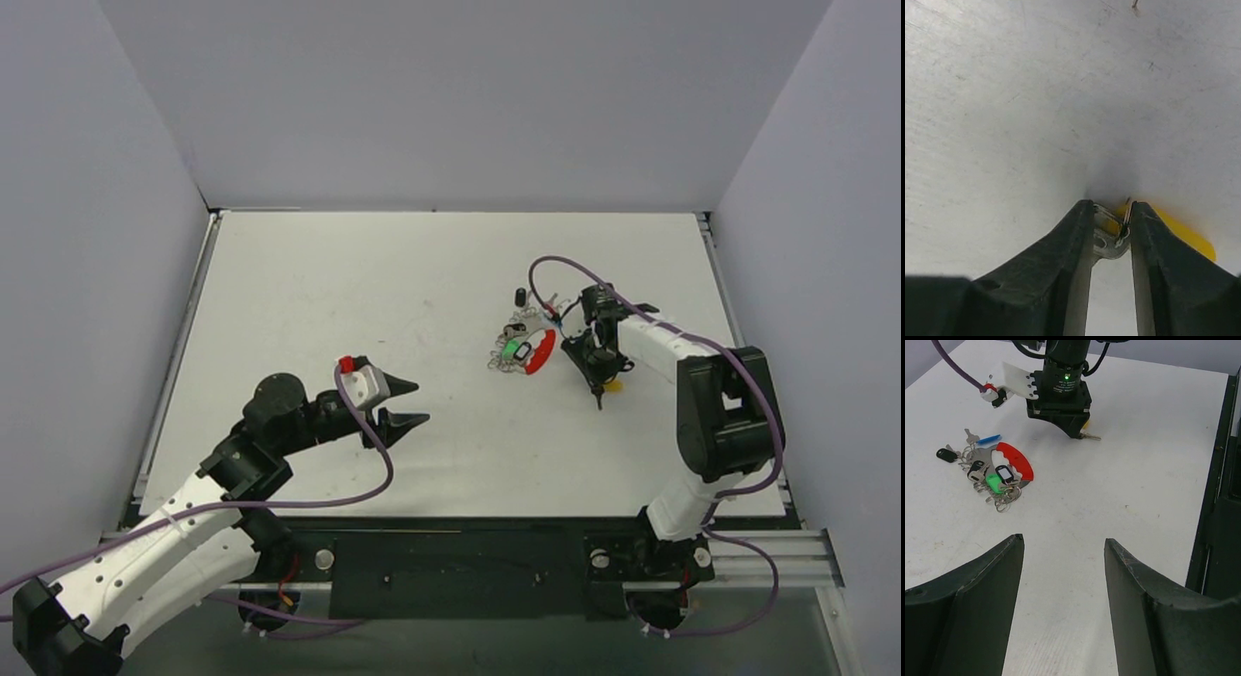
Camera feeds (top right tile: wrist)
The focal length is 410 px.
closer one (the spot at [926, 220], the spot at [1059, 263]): spot at [1059, 263]
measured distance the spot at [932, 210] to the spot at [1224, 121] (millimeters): 106
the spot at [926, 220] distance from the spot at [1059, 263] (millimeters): 83
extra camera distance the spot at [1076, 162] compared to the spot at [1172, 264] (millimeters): 57
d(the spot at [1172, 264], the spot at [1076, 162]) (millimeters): 65
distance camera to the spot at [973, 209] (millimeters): 151
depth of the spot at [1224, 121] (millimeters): 134
